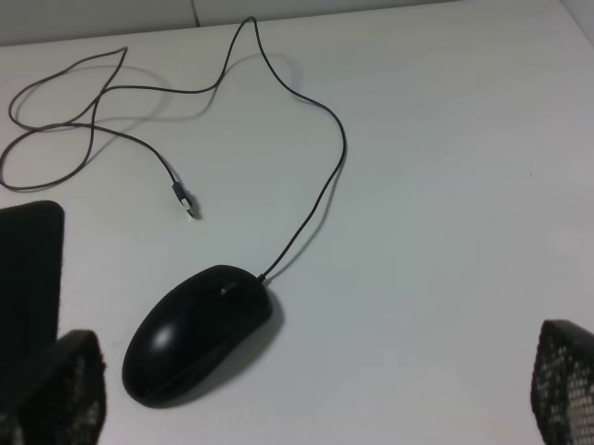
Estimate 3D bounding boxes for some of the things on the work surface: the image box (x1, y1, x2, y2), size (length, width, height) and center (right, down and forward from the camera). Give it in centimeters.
1. black computer mouse: [123, 265, 272, 407], [10.8, 5.3, 4.1], [-6.9, 7.6, 38.5] cm

